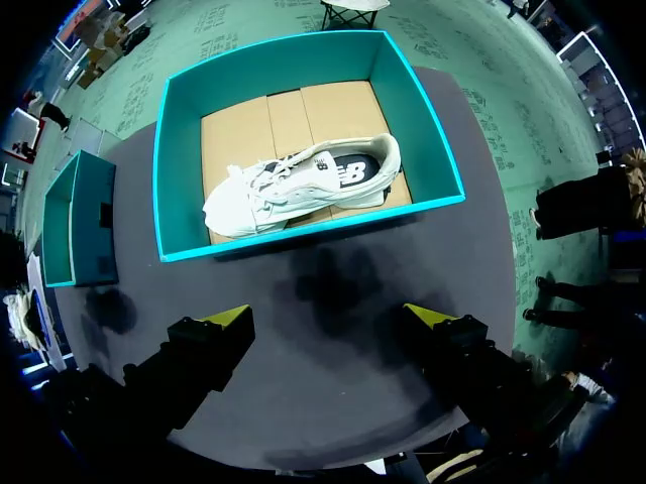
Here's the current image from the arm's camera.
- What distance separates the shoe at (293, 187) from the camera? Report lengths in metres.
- 0.249m
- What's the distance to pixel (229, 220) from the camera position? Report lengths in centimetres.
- 27.2cm
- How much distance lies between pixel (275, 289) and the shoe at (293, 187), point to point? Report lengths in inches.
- 6.9in
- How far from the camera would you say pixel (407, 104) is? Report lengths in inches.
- 10.3in
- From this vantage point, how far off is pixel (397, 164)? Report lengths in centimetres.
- 23.7cm
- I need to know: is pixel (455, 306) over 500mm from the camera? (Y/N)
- N
